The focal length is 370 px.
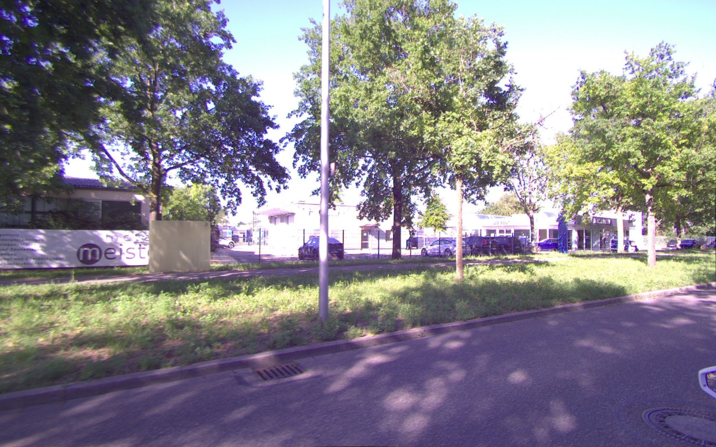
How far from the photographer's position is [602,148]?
641 inches

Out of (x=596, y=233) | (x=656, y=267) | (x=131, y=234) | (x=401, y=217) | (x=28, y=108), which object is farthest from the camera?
(x=596, y=233)

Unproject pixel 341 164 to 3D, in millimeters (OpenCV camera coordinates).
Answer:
(-1048, -3245, 20135)

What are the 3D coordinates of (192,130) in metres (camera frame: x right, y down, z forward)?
(-6.21, -3.40, 13.60)

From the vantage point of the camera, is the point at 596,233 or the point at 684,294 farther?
the point at 596,233

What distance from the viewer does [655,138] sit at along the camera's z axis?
47.3ft

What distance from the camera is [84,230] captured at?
16250 mm

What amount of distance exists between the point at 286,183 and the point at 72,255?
31.8 ft

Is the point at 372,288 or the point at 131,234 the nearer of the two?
the point at 372,288

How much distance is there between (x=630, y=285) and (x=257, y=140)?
13.5 meters

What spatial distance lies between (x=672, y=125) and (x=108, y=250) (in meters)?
25.2

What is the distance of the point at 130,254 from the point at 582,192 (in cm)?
2129

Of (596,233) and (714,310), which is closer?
(714,310)

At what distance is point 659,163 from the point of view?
613 inches

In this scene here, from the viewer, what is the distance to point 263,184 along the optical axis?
15355mm

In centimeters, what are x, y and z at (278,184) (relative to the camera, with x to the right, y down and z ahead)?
(-391, -191, 1754)

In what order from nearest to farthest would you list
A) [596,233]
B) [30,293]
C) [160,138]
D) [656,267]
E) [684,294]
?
[30,293] → [684,294] → [160,138] → [656,267] → [596,233]

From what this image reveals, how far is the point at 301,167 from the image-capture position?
18823mm

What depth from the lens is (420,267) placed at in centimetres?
1219

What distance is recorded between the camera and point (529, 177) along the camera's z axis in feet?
90.2

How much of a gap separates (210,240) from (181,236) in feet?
4.92

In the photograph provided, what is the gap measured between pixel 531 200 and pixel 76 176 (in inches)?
1207

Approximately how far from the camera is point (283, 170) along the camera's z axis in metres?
16.2
